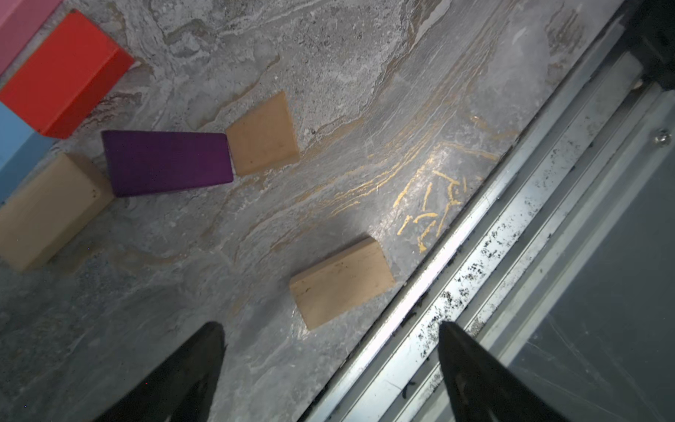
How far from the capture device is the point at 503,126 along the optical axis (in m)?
0.17

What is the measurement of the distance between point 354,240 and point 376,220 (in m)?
0.02

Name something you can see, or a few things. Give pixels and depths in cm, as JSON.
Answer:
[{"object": "plain wood block", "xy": [342, 281], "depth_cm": 15.4}]

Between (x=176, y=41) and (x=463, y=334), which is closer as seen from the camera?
(x=463, y=334)

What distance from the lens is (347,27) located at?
0.499ft

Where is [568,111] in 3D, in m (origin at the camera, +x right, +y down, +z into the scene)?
(0.160, -0.065, 0.172)

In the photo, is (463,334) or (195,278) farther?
(195,278)

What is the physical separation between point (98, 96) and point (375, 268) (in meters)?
0.19

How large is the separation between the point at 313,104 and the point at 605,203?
0.697 feet

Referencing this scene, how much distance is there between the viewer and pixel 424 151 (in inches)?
6.50

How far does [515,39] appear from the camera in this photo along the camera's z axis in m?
0.17

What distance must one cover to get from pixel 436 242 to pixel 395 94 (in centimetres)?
9.6

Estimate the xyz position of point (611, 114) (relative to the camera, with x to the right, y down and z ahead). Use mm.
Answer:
(193, -64, 176)

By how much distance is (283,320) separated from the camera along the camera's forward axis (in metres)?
0.17

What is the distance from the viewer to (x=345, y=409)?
177 mm

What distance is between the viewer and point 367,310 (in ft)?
0.56

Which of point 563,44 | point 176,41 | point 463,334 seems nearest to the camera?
point 463,334

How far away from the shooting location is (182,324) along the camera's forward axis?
0.522 feet
